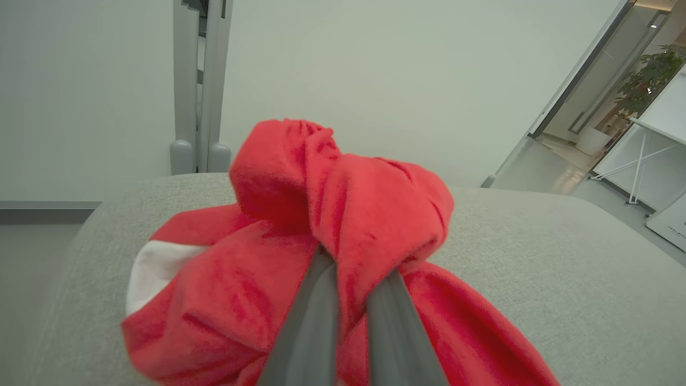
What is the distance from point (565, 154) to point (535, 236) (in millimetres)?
4115

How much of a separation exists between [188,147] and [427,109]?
1.801 feet

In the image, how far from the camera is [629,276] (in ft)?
1.257

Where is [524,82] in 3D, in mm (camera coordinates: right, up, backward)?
(507, 302, -717)

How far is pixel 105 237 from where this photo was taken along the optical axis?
0.200 meters

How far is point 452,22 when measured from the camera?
53.8cm

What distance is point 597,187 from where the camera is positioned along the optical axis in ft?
8.754

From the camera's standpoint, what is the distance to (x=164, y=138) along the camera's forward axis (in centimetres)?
48.7

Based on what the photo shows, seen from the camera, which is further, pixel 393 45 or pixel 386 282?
pixel 393 45

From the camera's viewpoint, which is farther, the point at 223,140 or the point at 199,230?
the point at 223,140

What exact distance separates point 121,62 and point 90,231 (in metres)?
0.329

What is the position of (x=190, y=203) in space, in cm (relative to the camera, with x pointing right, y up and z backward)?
(-13.7, -1.1, -23.6)

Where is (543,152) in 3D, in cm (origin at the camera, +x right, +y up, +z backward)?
(244.6, 47.5, -314.2)

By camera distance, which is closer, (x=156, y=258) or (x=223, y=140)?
(x=156, y=258)

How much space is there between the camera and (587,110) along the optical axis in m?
3.725

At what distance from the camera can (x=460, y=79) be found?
638 millimetres

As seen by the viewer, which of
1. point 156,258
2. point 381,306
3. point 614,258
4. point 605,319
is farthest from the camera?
point 614,258

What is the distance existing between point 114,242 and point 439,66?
0.648 meters

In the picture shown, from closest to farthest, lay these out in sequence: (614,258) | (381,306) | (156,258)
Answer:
(381,306)
(156,258)
(614,258)

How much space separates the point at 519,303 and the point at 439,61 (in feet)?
1.724

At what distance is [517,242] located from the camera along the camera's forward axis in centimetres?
34.5

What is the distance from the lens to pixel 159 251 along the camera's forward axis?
129 mm

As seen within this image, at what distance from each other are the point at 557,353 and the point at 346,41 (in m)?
0.533
